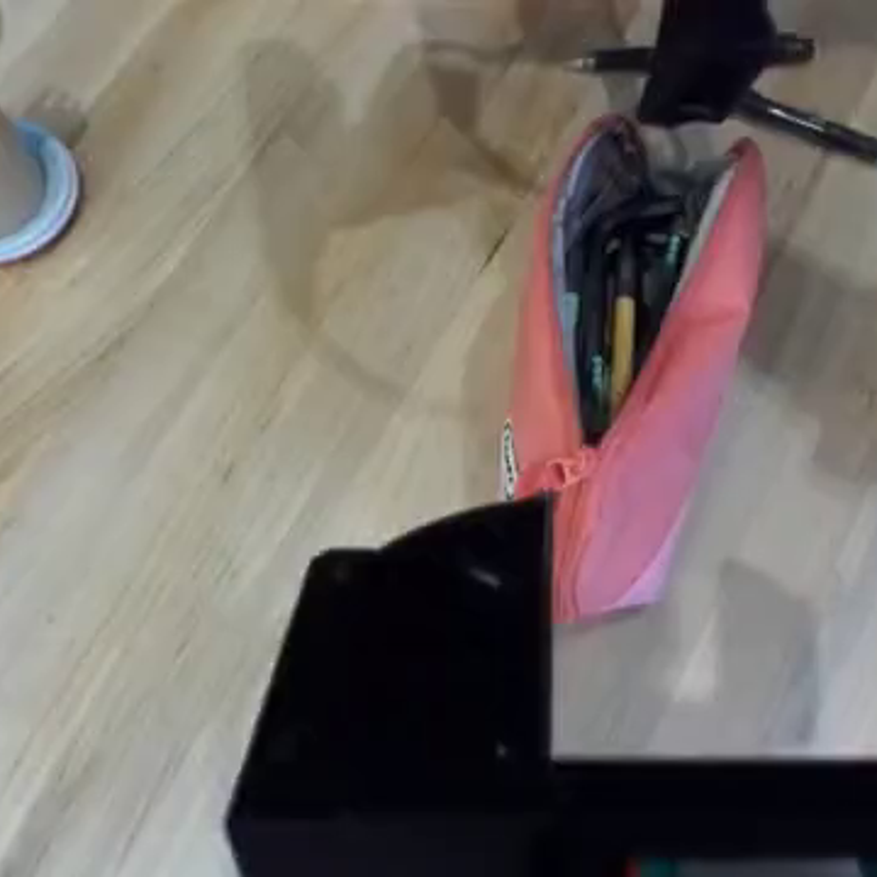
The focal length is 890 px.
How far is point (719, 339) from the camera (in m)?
0.38
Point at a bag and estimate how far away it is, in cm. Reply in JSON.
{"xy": [615, 461], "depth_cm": 34.3}
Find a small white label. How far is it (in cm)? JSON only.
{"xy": [510, 461], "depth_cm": 40.4}
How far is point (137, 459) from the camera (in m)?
0.43
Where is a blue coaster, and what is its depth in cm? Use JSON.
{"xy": [18, 244], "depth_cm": 43.8}
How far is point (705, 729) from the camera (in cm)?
41.2
